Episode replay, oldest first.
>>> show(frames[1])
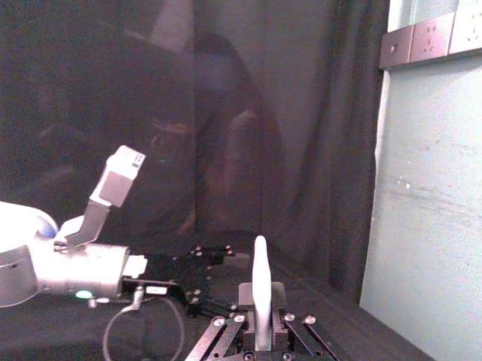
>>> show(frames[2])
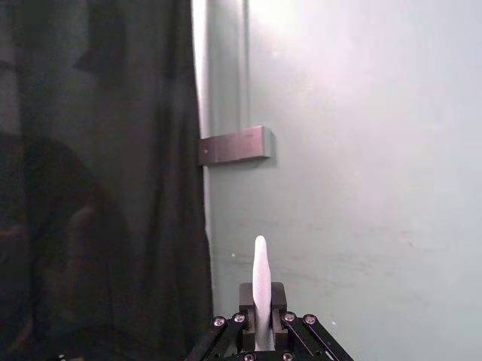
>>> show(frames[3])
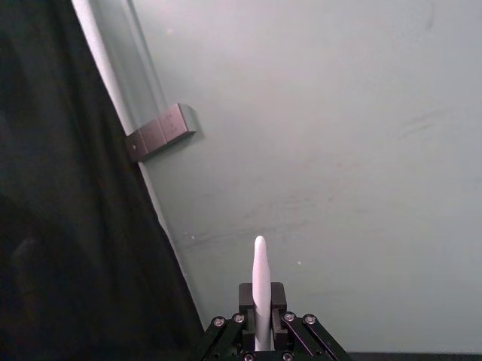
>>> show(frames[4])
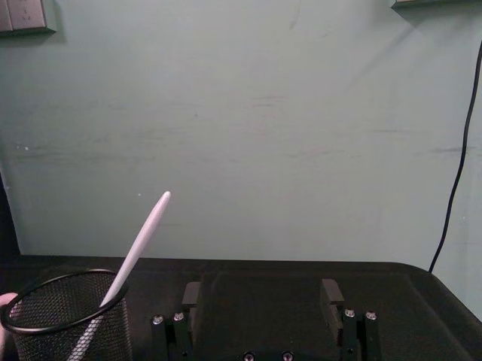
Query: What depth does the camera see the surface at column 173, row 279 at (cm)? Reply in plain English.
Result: The distance between the lens and the surface at column 173, row 279 is 45.4 cm.
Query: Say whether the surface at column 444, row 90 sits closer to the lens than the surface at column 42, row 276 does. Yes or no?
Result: No.
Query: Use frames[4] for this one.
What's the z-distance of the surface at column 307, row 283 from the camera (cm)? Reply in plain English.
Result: The camera is separated from the surface at column 307, row 283 by 42.9 cm.
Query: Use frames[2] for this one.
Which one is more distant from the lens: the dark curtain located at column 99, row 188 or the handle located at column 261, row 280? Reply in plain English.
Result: Between the dark curtain located at column 99, row 188 and the handle located at column 261, row 280, the object deeper in the scene is the dark curtain.
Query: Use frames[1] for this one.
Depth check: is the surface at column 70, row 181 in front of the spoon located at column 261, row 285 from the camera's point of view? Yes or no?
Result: No.
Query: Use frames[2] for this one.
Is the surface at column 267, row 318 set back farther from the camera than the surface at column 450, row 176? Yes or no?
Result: No.
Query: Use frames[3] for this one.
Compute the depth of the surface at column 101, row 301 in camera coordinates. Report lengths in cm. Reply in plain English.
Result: The surface at column 101, row 301 has a depth from the camera of 87.7 cm.
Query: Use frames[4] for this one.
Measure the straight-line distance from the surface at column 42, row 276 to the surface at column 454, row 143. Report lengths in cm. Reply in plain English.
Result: The segment joining the surface at column 42, row 276 and the surface at column 454, row 143 has a length of 91.3 cm.
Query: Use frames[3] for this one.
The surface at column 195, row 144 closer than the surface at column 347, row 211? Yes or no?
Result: No.
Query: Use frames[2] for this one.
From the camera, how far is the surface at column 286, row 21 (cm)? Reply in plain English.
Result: The image puts the surface at column 286, row 21 at a depth of 84.5 cm.
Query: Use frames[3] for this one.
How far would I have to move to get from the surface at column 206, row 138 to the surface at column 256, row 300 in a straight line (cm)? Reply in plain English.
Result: A straight line from the surface at column 206, row 138 to the surface at column 256, row 300 would be 75.3 cm long.
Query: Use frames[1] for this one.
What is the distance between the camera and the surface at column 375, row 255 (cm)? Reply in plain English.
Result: The distance between the lens and the surface at column 375, row 255 is 84.7 cm.
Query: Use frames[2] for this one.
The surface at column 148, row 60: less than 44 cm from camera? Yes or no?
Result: No.
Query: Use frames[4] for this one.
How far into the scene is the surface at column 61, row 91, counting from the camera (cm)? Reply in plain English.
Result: From the lens, the surface at column 61, row 91 is about 80.1 cm away.
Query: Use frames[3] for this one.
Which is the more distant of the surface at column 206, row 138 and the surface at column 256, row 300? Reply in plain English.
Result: Comparing the surface at column 206, row 138 with the surface at column 256, row 300, the object at greater depth is the surface at column 206, row 138.
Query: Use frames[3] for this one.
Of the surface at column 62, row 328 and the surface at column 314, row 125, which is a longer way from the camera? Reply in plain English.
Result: Between the surface at column 62, row 328 and the surface at column 314, row 125, the greater distance from the camera belongs to the surface at column 62, row 328.
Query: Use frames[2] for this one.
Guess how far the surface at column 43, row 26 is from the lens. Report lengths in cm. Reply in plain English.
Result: The surface at column 43, row 26 is at a depth of 81.1 cm.
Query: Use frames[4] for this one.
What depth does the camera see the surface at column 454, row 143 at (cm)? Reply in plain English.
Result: In camera coordinates, the surface at column 454, row 143 has a depth of 72.0 cm.
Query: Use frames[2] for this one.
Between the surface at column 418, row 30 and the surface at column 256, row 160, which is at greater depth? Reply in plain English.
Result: From the camera's viewpoint, the farther of the surface at column 418, row 30 and the surface at column 256, row 160 is the surface at column 256, row 160.
